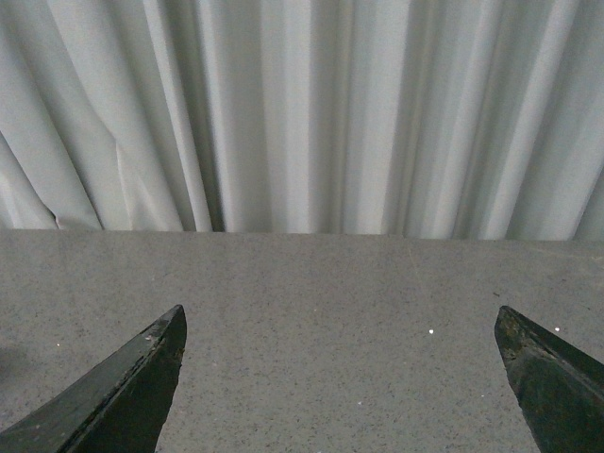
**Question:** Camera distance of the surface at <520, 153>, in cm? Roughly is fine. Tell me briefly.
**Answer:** From the viewpoint of this photo, the surface at <520, 153> is 60 cm away.

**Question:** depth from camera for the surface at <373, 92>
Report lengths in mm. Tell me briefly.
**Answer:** Seen from the camera, the surface at <373, 92> lies at a depth of 578 mm.

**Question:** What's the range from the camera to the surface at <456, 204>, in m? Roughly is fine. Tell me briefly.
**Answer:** From the viewpoint of this photo, the surface at <456, 204> is 0.66 m away.

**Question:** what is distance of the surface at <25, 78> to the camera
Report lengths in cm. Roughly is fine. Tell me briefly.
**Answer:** The depth of the surface at <25, 78> is 55 cm.

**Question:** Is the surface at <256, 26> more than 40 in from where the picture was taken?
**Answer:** Nope

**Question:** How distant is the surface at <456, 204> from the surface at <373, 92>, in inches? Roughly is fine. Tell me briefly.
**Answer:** The distance separating the surface at <373, 92> and the surface at <456, 204> is roughly 10 in.

